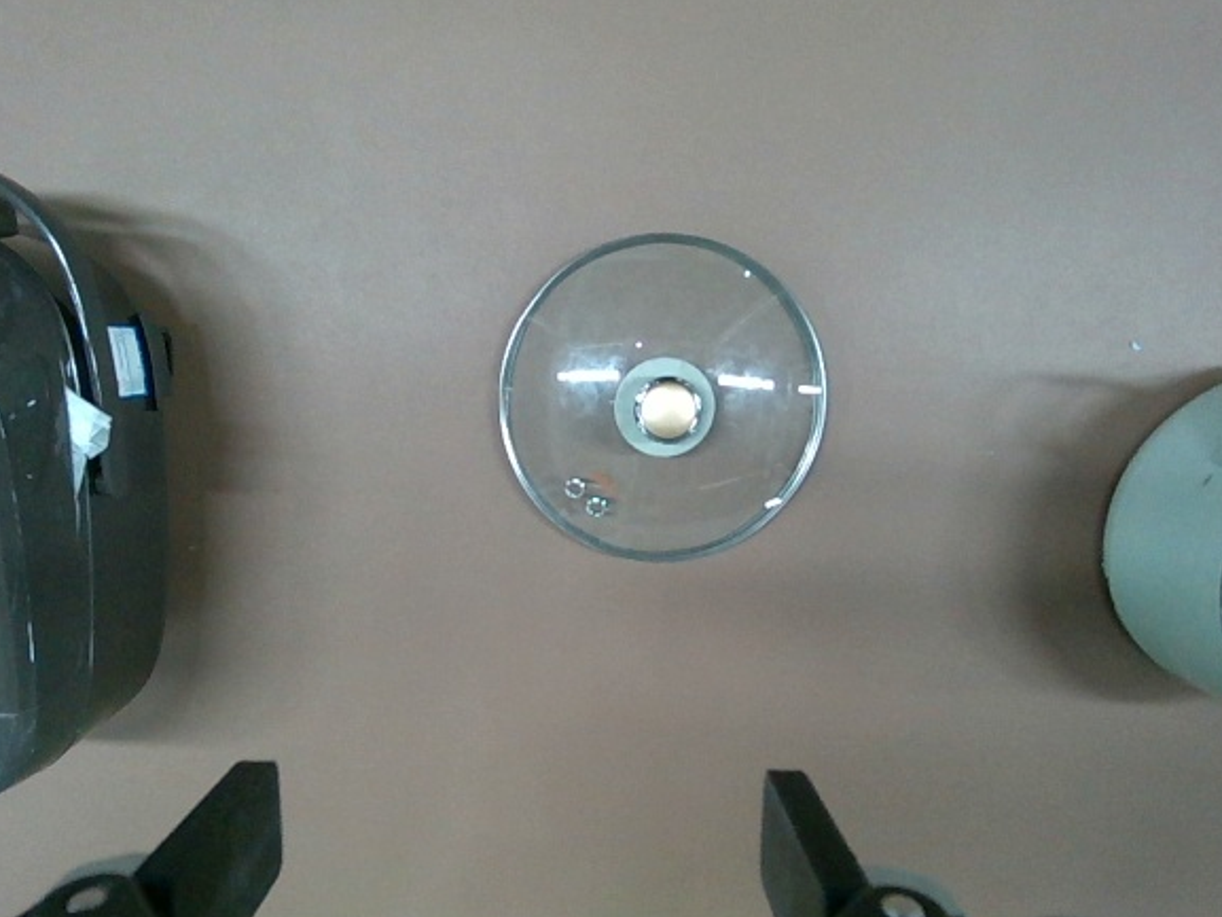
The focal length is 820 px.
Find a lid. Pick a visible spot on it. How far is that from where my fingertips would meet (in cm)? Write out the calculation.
Where the fingertips would meet: pixel (522, 815), depth ≈ 16.4 cm
Lid: pixel (663, 397), depth ≈ 56.0 cm
Forward = object depth − fingertip depth = 56.0 − 16.4 = 39.6 cm
Right of the fingertips ≈ 7.1 cm
Down from the fingertips ≈ -13.5 cm
Straight-line distance = √(forward² + right² + down²) = √(39.6² + 7.1² + (-13.5)²) = 42.4 cm
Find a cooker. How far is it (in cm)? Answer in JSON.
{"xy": [7, 473], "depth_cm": 43.1}
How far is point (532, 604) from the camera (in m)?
0.645
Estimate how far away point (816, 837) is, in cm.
12.6
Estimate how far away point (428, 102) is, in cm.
57.8
